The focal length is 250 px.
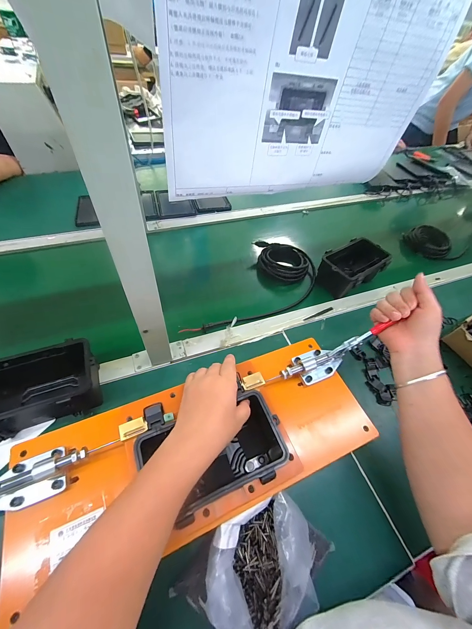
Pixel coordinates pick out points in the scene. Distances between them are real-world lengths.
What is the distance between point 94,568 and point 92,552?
0.035 ft

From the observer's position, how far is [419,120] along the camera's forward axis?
1436 millimetres

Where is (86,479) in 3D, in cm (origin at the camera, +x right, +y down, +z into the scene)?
(-18.3, 20.2, 30.3)

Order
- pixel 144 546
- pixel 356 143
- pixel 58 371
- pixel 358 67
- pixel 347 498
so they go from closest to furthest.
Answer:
pixel 144 546
pixel 358 67
pixel 356 143
pixel 347 498
pixel 58 371

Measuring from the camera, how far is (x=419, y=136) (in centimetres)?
146.8

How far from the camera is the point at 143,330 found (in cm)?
38.6

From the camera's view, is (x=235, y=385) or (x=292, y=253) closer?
(x=235, y=385)

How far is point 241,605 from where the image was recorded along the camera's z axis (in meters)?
0.274

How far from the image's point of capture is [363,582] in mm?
324

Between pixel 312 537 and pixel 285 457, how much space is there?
0.130m

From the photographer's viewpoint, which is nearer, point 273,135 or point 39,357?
point 273,135

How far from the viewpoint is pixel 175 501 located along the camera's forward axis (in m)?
0.239

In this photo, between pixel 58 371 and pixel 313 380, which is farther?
pixel 58 371

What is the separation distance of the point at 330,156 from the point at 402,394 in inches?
13.49

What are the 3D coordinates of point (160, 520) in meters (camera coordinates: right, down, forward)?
(-0.070, 0.190, 0.228)

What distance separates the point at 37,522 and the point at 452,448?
0.503 metres

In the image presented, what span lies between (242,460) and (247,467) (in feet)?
0.039

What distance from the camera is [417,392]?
355 mm

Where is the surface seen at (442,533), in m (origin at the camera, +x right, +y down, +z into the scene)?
(0.249, 0.264, 0.299)

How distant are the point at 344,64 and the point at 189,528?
0.506 metres

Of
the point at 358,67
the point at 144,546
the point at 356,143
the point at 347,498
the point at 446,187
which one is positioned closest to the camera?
the point at 144,546

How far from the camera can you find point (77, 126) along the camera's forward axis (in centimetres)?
18.1

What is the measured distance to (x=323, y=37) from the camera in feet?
0.723
